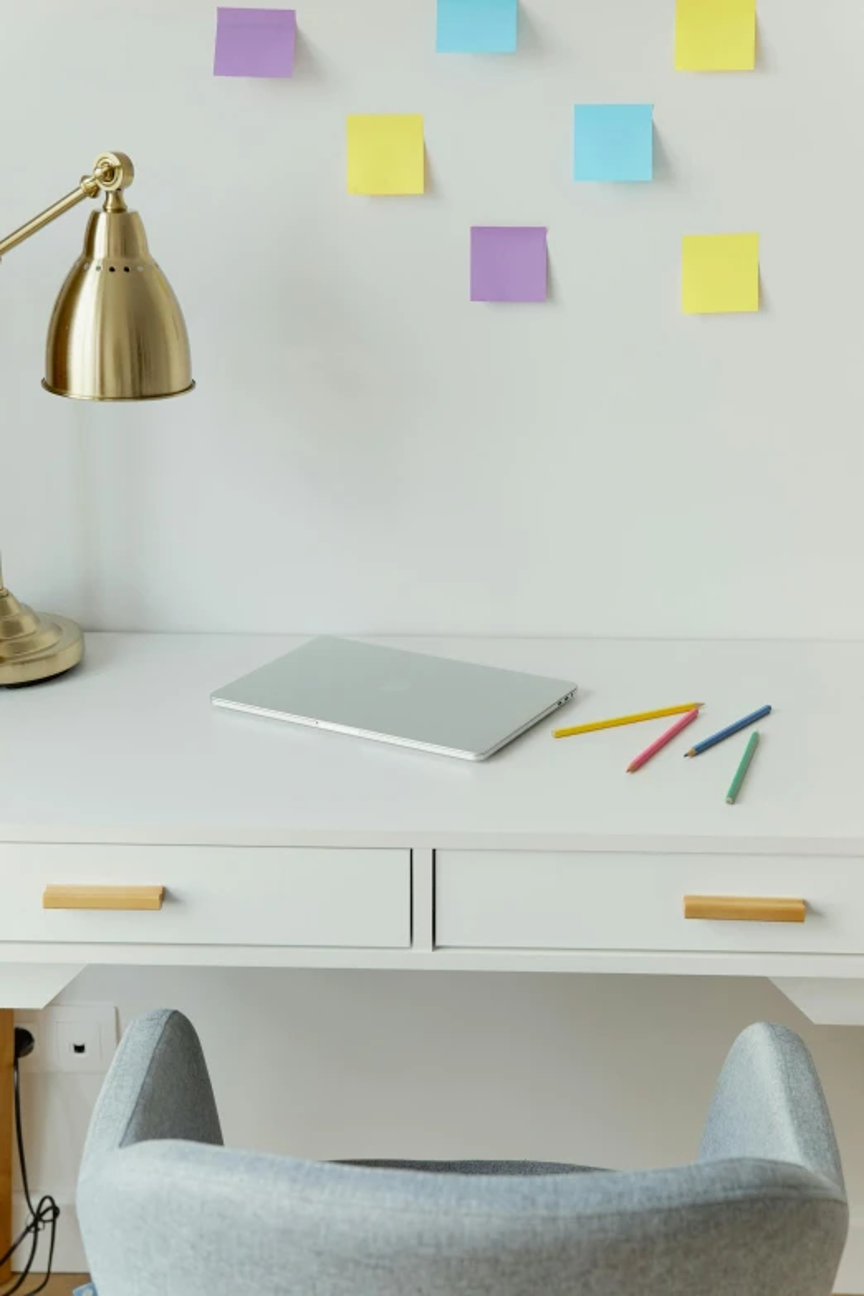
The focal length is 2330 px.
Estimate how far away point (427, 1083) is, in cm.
248.5
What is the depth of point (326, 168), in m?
2.248
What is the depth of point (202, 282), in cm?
228.4
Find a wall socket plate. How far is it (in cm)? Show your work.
Position in the image: (72, 1038)
Edge pixels: (17, 1025), (118, 1035)
Apparent size = √((118 − 17)² + (1035 − 1025)²) = 101 px
Physical size ≈ 10.8 cm
Distance = focal length × physical size ÷ apparent size = 2330 × 10.8 ÷ 101 = 249.1 cm
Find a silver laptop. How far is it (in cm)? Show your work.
Position in the image: (398, 697)
Edge pixels: (219, 691), (563, 704)
Apparent size = √((563 − 219)² + (704 − 691)²) = 344 px
Physical size ≈ 31.8 cm
Distance = focal length × physical size ÷ apparent size = 2330 × 31.8 ÷ 344 = 215.4 cm
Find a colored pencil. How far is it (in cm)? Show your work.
Position in the image: (628, 720)
Edge pixels: (553, 735), (704, 704)
Apparent size = √((704 − 553)² + (735 − 704)²) = 154 px
Physical size ≈ 14.0 cm
Distance = focal length × physical size ÷ apparent size = 2330 × 14.0 ÷ 154 = 211.8 cm
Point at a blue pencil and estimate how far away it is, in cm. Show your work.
Position in the image: (727, 732)
Edge pixels: (684, 757), (770, 707)
Apparent size = √((770 − 684)² + (757 − 707)²) = 99 px
Physical size ≈ 8.8 cm
Distance = focal length × physical size ÷ apparent size = 2330 × 8.8 ÷ 99 = 207.1 cm
